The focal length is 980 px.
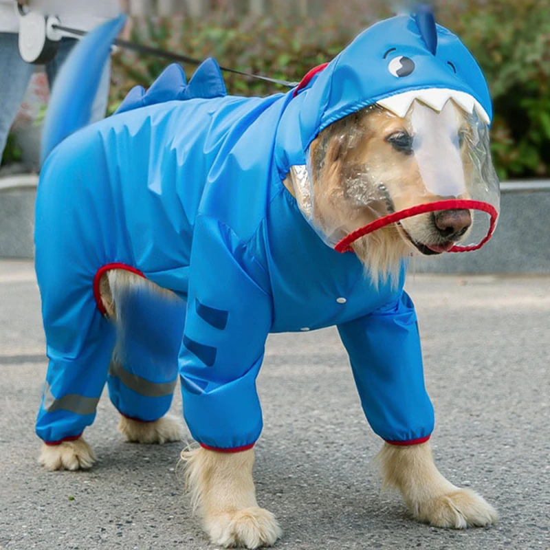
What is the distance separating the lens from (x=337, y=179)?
2.19m

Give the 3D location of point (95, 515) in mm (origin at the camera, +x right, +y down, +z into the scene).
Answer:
(-509, 680, 2775)

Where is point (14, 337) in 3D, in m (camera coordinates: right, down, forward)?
(-1.42, 0.34, 5.33)

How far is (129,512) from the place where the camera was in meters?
2.79

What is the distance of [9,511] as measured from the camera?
282 cm

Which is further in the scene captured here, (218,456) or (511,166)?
(511,166)

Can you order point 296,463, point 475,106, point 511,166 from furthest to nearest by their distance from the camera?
point 511,166
point 296,463
point 475,106

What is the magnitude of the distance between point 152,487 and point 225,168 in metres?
1.10

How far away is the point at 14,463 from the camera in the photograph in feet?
10.8

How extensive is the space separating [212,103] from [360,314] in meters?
0.81

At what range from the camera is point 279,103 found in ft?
8.45

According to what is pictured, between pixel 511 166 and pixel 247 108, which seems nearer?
pixel 247 108

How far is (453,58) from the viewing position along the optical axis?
7.07 ft

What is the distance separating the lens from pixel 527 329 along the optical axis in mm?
5070

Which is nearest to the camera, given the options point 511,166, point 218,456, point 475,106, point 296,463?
point 475,106

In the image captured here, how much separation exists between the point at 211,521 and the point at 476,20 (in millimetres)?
5433

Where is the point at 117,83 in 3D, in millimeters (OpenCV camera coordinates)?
(-1251, -1518, 7777)

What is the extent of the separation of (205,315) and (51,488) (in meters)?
0.95

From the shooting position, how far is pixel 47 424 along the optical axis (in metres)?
3.19

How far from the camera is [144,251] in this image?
2.79 m

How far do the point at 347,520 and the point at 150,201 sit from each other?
3.40ft

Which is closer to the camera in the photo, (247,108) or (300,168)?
(300,168)

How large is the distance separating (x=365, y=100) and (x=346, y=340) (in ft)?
2.66
